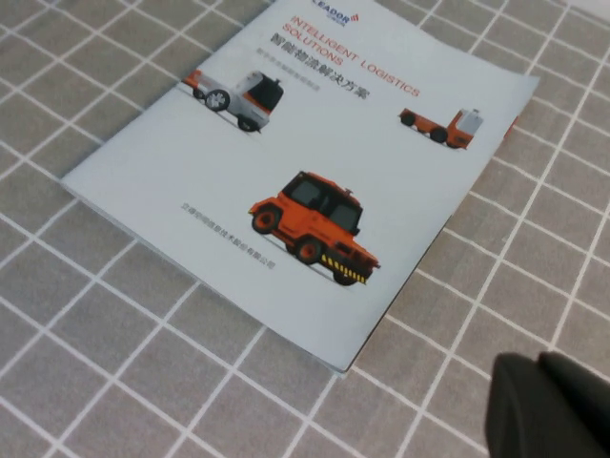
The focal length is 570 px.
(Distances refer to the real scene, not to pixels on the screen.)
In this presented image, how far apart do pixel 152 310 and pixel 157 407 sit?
0.06m

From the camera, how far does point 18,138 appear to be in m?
0.38

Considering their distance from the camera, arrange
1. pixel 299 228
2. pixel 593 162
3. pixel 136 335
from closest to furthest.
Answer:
1. pixel 136 335
2. pixel 299 228
3. pixel 593 162

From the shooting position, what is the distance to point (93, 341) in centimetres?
31.2

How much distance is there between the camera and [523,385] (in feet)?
0.31

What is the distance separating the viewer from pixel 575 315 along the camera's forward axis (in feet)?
1.15

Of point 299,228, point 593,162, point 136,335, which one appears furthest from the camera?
point 593,162

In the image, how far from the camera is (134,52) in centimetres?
43.6

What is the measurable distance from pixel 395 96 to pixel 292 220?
14.3 centimetres

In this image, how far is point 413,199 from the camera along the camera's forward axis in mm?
386

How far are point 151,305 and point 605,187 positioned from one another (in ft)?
1.06

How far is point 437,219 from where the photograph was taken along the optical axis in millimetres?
379

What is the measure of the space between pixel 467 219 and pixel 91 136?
0.848 feet

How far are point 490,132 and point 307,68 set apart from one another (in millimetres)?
146

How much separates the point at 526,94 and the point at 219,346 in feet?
1.03

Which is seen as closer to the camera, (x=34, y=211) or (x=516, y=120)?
(x=34, y=211)

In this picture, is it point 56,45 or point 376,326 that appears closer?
point 376,326

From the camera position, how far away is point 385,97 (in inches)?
17.18

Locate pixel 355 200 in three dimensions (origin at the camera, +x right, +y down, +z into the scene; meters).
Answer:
(0.037, -0.029, 0.381)

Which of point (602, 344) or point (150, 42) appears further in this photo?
point (150, 42)

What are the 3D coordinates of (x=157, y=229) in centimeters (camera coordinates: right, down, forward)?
(-8.8, -0.9, 35.3)

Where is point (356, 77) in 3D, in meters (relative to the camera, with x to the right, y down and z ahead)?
(0.044, -0.129, 0.445)

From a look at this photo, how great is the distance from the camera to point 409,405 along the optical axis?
0.31m
